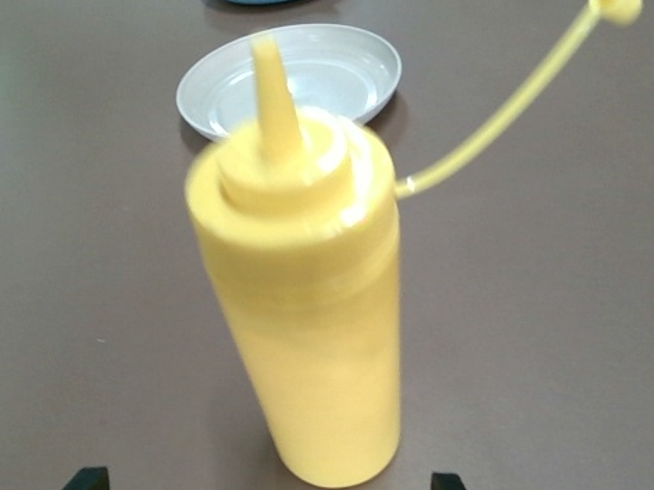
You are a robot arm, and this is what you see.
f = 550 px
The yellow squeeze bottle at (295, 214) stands 18.7 cm high.
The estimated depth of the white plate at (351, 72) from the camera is 50.1 cm.
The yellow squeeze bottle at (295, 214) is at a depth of 13.8 cm.
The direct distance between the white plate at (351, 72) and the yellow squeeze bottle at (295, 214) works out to 40.7 cm.
